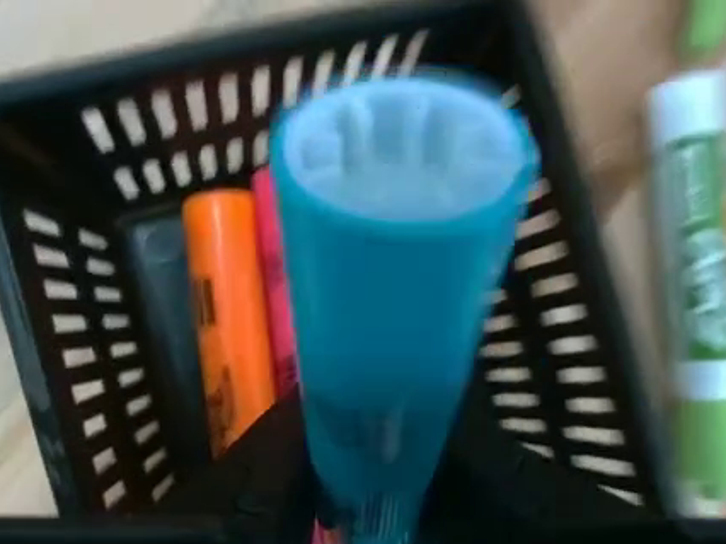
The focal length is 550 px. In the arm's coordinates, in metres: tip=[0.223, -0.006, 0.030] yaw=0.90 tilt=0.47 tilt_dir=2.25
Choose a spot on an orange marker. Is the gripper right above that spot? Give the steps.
Orange marker: at (217, 214)
Going straight down, the gripper lands at: (333, 398)
Offset right in the image ≈ -0.031 m
Offset up in the image ≈ 0.046 m
Image right, in the arm's axes = (cos(yaw), sin(yaw)) = (cos(0.90), sin(0.90)) = (0.622, 0.783)
Image up, in the arm's axes = (-sin(yaw), cos(yaw)) = (-0.783, 0.622)
Move = offset right * image right + offset up * image up = -0.031 * (0.622, 0.783) + 0.046 * (-0.783, 0.622) = (-0.055, 0.004) m
Goal = tip + move = (0.223, -0.006) + (-0.055, 0.004) = (0.168, -0.002) m
Distance to move = sqrt((-0.055)^2 + 0.004^2) = 0.055 m
Lined up (within 0.02 m)? 0.055 >= 0.02, so no
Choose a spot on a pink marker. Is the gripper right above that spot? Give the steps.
Pink marker: at (278, 331)
Going straight down, the gripper lands at: (333, 398)
Offset right in the image ≈ -0.016 m
Offset up in the image ≈ 0.018 m
Image right, in the arm's axes = (cos(yaw), sin(yaw)) = (cos(0.90), sin(0.90)) = (0.622, 0.783)
Image up, in the arm's axes = (-sin(yaw), cos(yaw)) = (-0.783, 0.622)
Move = offset right * image right + offset up * image up = -0.016 * (0.622, 0.783) + 0.018 * (-0.783, 0.622) = (-0.024, -0.001) m
Goal = tip + move = (0.223, -0.006) + (-0.024, -0.001) = (0.199, -0.007) m
Distance to move = sqrt((-0.024)^2 + (-0.001)^2) = 0.024 m
Lined up (within 0.02 m)? 0.024 >= 0.02, so no
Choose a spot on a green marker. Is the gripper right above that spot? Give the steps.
Green marker: at (687, 101)
Going straight down, the gripper lands at: (333, 398)
Offset right in the image ≈ 0.101 m
Offset up in the image ≈ 0.084 m
Image right, in the arm's axes = (cos(yaw), sin(yaw)) = (cos(0.90), sin(0.90)) = (0.622, 0.783)
Image up, in the arm's axes = (-sin(yaw), cos(yaw)) = (-0.783, 0.622)
Move = offset right * image right + offset up * image up = 0.101 * (0.622, 0.783) + 0.084 * (-0.783, 0.622) = (-0.003, 0.131) m
Goal = tip + move = (0.223, -0.006) + (-0.003, 0.131) = (0.220, 0.125) m
Distance to move = sqrt((-0.003)^2 + 0.131^2) = 0.131 m
Lined up (within 0.02 m)? 0.131 >= 0.02, so no
